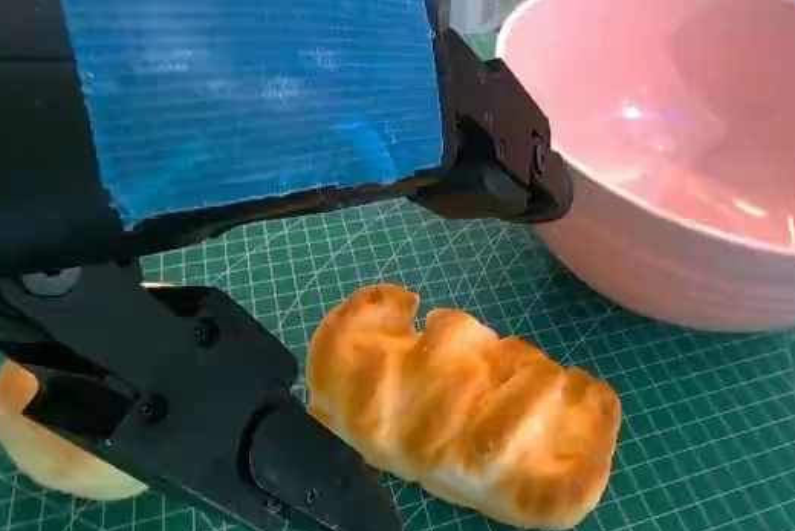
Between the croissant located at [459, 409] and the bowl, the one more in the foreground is the croissant.
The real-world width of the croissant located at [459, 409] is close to 2.1 inches.
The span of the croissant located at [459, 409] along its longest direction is 4.1 inches.
